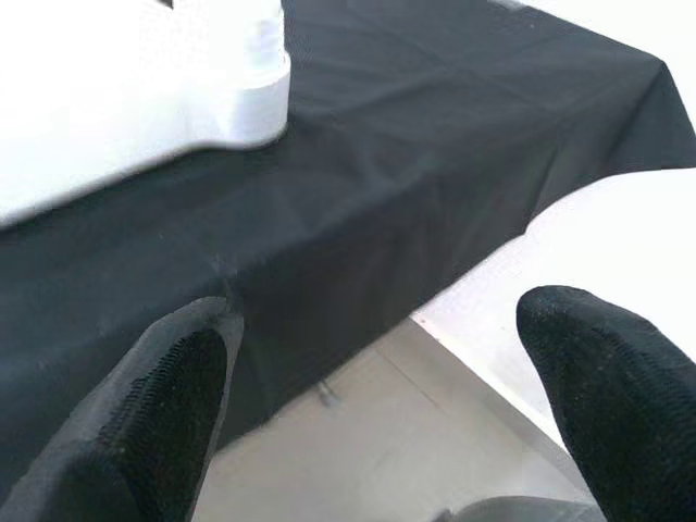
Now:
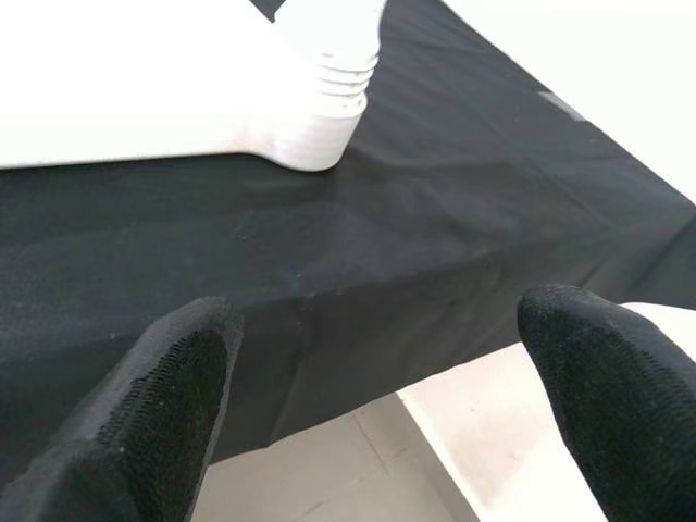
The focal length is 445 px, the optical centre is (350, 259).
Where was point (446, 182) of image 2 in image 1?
[367, 119]
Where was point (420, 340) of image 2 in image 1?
[380, 282]
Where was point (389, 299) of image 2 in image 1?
[325, 253]
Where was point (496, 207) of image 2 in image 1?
[425, 128]
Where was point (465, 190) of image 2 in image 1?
[390, 121]
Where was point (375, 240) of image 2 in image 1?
[294, 200]
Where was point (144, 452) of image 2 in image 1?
on the gripper
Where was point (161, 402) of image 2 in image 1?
on the gripper
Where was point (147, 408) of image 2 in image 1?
on the gripper
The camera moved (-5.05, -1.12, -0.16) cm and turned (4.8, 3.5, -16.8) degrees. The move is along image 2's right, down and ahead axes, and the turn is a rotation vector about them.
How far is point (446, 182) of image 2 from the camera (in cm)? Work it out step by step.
Same point in image 1: (367, 119)
Lens distortion: small
Without the rotation = (367, 119) rotated by (-4.8, -3.5, 16.8) degrees = (374, 165)
Parallax in x = 374 − 446 = -72 px
Pixels from centre = 374 − 350 = 24 px
Depth = (focal length × move right − pixels from centre × move ahead) / parallax = (445 × (-5.05) − 24 × (-0.16)) / (-72) = (-2247.25 − (-3.84)) / (-72) = -2243.41 / (-72) = 31.2 cm
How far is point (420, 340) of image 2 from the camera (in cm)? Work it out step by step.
Same point in image 1: (380, 282)
Lens distortion: small
Without the rotation = (380, 282) rotated by (-4.8, -3.5, 16.8) degrees = (340, 323)
Parallax in x = 340 − 420 = -80 px
Pixels from centre = 340 − 350 = -10 px
Depth = (focal length × move right − pixels from centre × move ahead) / parallax = (445 × (-5.05) − (-10) × (-0.16)) / (-80) = (-2247.25 − 1.6) / (-80) = -2248.85 / (-80) = 28.1 cm
